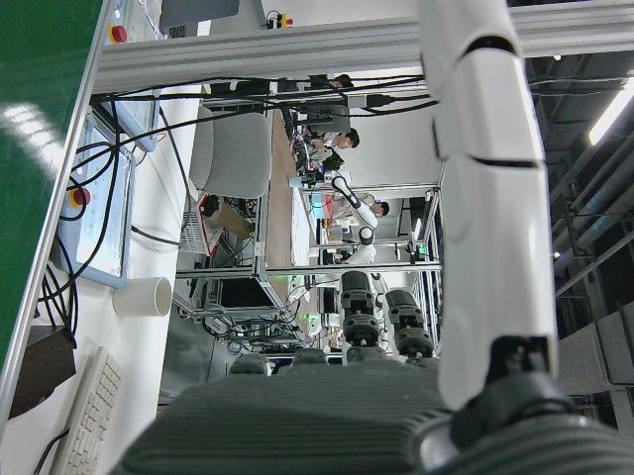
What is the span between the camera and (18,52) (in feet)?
1.09

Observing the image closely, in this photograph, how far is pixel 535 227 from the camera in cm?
14.9

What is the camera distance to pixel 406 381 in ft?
0.65

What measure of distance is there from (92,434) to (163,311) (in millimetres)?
281

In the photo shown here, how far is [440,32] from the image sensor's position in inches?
7.14

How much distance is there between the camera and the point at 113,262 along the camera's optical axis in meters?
0.92

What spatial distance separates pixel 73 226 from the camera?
0.75 metres

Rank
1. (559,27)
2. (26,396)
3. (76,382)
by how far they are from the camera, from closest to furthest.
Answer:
(559,27) → (26,396) → (76,382)

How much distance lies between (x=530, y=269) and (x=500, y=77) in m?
0.07

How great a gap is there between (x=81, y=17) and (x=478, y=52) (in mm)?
392

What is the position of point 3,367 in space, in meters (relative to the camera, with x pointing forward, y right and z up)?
(0.306, -0.211, -0.085)

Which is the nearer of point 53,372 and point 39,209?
point 39,209

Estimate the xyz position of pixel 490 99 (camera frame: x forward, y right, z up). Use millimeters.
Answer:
(160, 60, 49)

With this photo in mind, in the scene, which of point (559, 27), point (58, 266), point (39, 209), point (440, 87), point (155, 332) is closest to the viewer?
point (440, 87)

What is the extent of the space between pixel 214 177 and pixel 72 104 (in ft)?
4.97

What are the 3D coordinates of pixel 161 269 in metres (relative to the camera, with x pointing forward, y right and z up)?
(1.179, -0.401, -0.075)

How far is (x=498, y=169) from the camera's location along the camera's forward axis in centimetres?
15.4

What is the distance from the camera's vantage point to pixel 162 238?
1.13 meters

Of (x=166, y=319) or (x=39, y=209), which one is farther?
(x=166, y=319)

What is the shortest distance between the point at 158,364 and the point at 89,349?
1.017ft

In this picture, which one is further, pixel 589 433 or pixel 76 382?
pixel 76 382

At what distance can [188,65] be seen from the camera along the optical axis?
1.964 feet

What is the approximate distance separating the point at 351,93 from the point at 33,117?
402 millimetres
